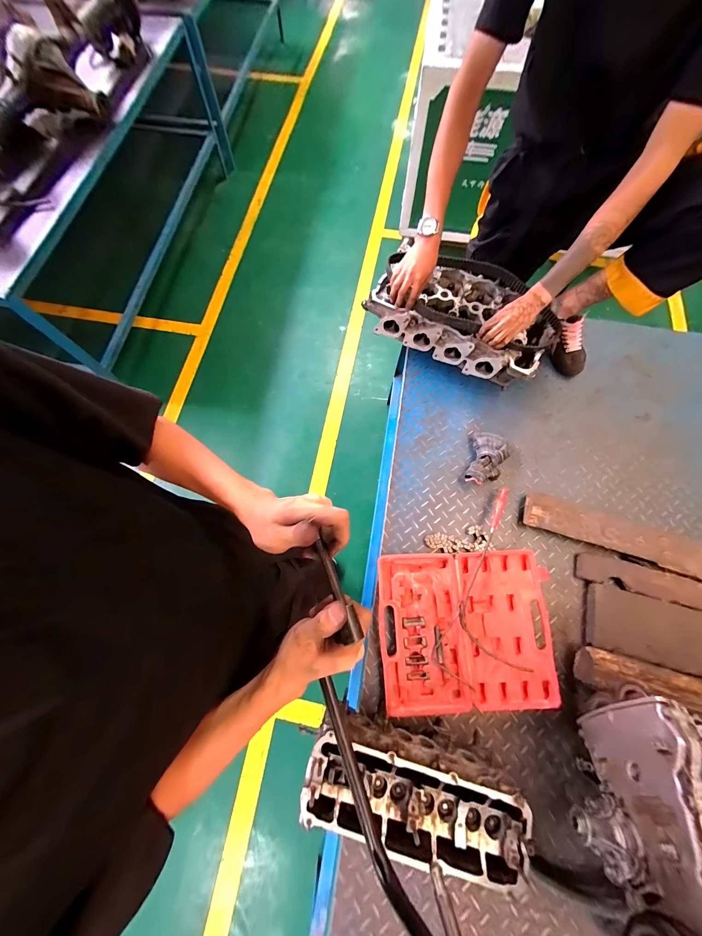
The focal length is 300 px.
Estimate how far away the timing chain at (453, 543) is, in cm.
79.0
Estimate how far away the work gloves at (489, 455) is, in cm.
84.3
